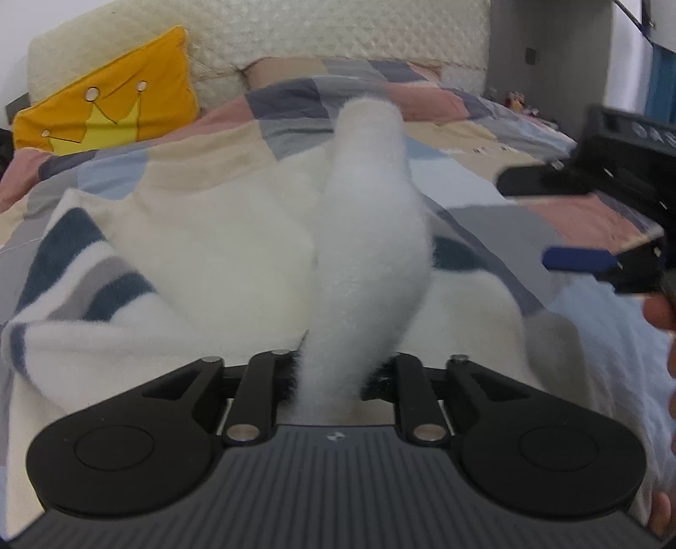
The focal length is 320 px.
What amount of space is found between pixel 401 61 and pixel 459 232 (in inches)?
37.28

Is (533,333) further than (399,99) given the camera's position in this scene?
No

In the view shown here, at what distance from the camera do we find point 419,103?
73.1 cm

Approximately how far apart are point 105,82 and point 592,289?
44.60 inches

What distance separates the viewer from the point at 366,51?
924 millimetres

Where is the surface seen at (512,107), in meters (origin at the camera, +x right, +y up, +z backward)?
(0.811, 0.730, -1.189)

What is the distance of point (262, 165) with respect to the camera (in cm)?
43.4

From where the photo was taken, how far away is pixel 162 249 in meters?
0.30

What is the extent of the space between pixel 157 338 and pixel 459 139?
2.361ft

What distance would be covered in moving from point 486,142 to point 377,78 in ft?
1.31

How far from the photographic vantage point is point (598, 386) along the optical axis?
180 mm

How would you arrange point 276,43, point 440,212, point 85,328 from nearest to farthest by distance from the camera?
point 85,328 < point 440,212 < point 276,43

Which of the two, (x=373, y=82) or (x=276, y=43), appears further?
(x=276, y=43)

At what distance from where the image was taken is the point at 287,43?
83.4 cm

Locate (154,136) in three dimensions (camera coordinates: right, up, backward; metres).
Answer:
(-0.476, 0.333, -0.679)

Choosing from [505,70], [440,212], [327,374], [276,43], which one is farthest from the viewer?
[505,70]

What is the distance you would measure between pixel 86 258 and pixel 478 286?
33.3 centimetres

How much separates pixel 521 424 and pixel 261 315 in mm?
191

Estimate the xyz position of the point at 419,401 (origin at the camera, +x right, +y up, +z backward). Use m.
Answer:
(0.020, -0.034, -0.072)

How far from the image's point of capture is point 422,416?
65 millimetres

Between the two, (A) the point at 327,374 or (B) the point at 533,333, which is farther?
(B) the point at 533,333

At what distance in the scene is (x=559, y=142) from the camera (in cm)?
71.7

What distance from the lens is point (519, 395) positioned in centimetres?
7.0
